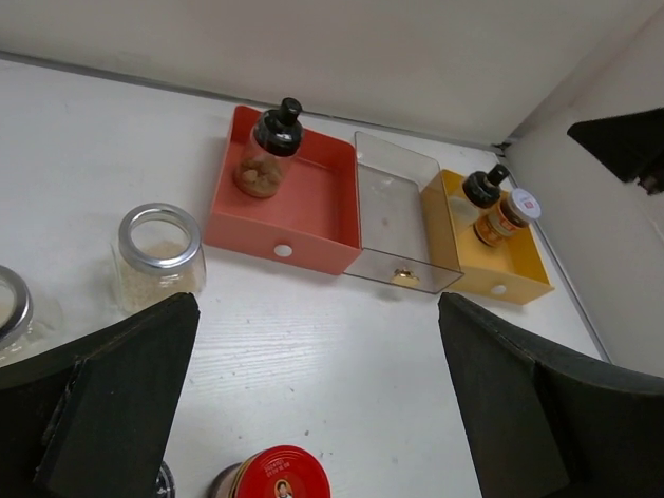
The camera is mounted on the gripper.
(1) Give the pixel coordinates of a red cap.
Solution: (280, 477)
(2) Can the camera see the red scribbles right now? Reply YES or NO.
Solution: NO.
